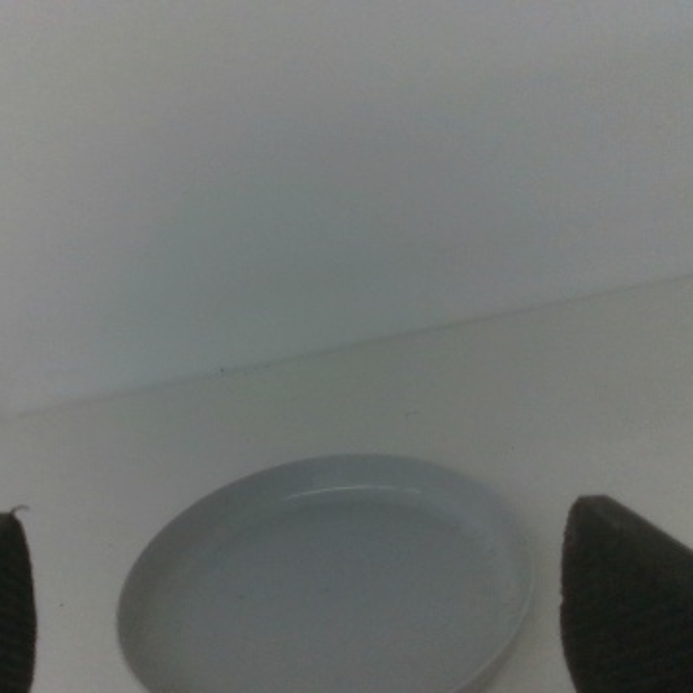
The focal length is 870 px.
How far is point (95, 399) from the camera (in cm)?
66.2
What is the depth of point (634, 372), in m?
0.538
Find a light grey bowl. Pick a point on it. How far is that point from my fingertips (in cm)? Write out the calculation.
Where the fingertips would meet: at (298, 574), depth ≈ 11.9 cm
Light grey bowl: at (335, 578), depth ≈ 41.5 cm
Forward = object depth − fingertip depth = 41.5 − 11.9 = 29.6 cm
Right of the fingertips ≈ 2.8 cm
Down from the fingertips ≈ 7.9 cm
Straight-line distance = √(forward² + right² + down²) = √(29.6² + 2.8² + 7.9²) = 30.8 cm
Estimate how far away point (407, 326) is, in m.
0.655
